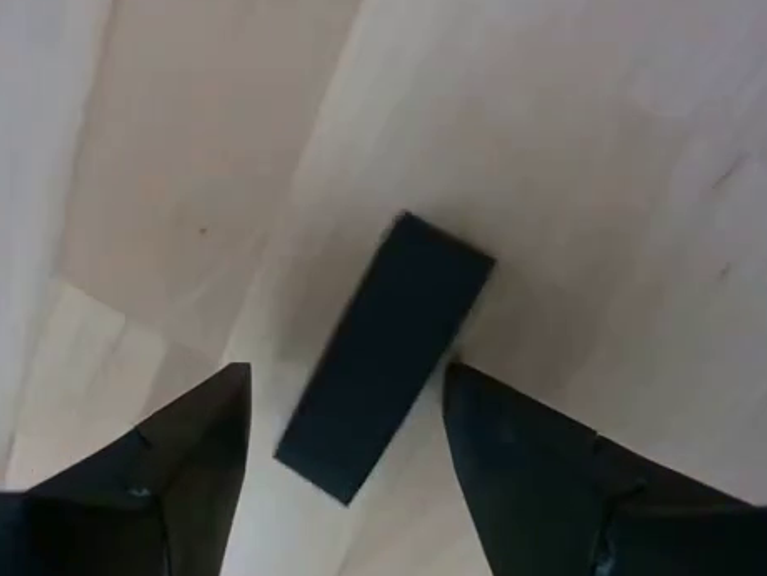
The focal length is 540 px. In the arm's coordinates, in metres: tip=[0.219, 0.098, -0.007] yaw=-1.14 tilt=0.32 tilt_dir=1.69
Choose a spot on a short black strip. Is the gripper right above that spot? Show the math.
Short black strip: pixel (382, 359)
Going straight down, the gripper lands at: (353, 388)
Offset right in the picture ≈ 0.006 m
Offset up in the picture ≈ 0.007 m
Picture right, in the arm's axes = (cos(yaw), sin(yaw)) = (cos(-1.14), sin(-1.14)) = (0.418, -0.909)
Picture up, in the arm's axes = (-sin(yaw), cos(yaw)) = (0.909, 0.418)
Move = offset right · picture right + offset up · picture up = 0.006 · (0.418, -0.909) + 0.007 · (0.909, 0.418) = (0.009, -0.003) m
Goal = tip + move = (0.219, 0.098) + (0.009, -0.003) = (0.228, 0.095) m
Length of the move = √(0.009² + (-0.003)²) = 0.009 m
Lined up (within 0.02 m)? 0.009 < 0.02, so yes
